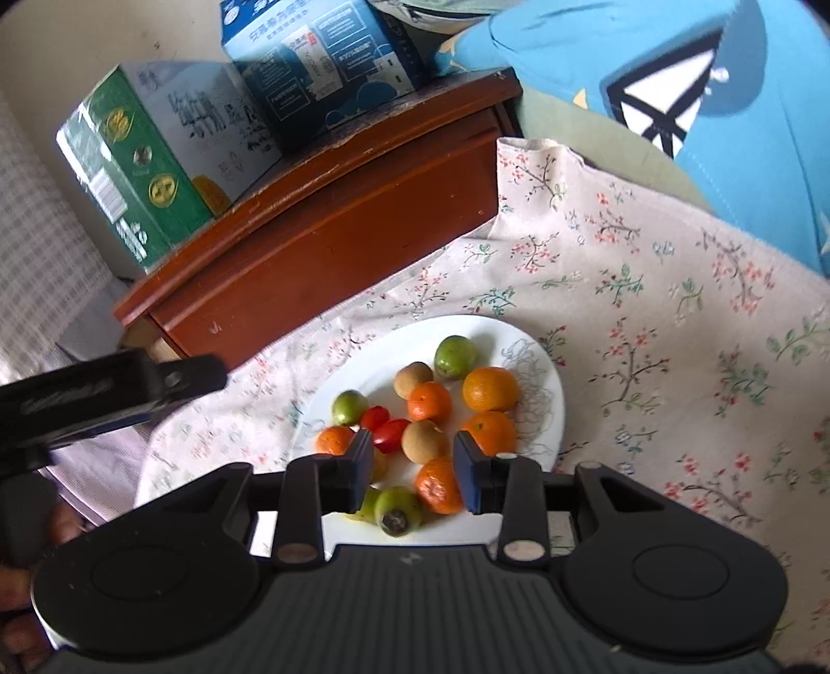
[request] Judging by the photo, is the blue carton at pixel (x=318, y=64) more to the left or more to the right than the floral-print cloth at pixel (x=687, y=340)?
[reply] Left.
[request] The round white plate at pixel (x=502, y=345) stays where it is. Does the floral-print cloth at pixel (x=687, y=340) need to be moved left or right to reach it?
[reply] Left.
[request] Is the dark-tipped green oval fruit at pixel (x=396, y=506) less broad than 13mm? Answer yes or no.
[reply] No.
[request] To bring the dark-tipped green oval fruit at pixel (x=396, y=506) to the floral-print cloth at pixel (x=687, y=340), is the motion to the right or to the left in the image?
[reply] Right.
